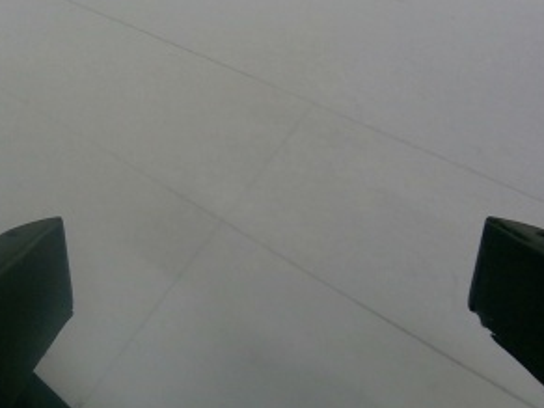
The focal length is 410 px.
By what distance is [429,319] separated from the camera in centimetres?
18.3

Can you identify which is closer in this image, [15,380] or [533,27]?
[15,380]

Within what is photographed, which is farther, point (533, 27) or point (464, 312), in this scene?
point (533, 27)

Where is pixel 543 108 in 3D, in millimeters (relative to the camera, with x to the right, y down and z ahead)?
(149, -52, 238)

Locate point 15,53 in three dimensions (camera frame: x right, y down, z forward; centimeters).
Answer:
(-18.6, -11.0, 27.7)

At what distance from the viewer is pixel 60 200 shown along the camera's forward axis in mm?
217

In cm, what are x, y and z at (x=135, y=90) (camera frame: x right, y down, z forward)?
(-8.9, -7.4, 25.5)

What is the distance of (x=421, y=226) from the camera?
205 millimetres

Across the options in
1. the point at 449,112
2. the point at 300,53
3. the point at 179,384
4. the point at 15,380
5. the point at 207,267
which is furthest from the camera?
the point at 300,53

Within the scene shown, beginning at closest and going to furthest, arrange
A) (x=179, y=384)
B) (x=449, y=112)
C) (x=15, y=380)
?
(x=15, y=380) < (x=179, y=384) < (x=449, y=112)

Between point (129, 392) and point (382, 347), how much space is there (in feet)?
0.364

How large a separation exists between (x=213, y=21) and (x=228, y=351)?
22.4cm

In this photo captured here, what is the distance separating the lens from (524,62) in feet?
0.839

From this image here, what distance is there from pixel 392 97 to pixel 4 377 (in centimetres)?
23.4

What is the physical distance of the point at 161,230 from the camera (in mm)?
207

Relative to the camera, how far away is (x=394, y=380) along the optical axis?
17.1 cm

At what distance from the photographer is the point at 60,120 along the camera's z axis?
24.5cm

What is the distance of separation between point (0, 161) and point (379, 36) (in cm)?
25.1

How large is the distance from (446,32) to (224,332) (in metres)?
0.231

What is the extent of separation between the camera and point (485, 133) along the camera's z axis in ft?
0.758

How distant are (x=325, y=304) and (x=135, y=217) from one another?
10.7 centimetres

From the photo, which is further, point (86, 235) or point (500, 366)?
point (86, 235)

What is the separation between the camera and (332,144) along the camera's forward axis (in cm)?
23.0
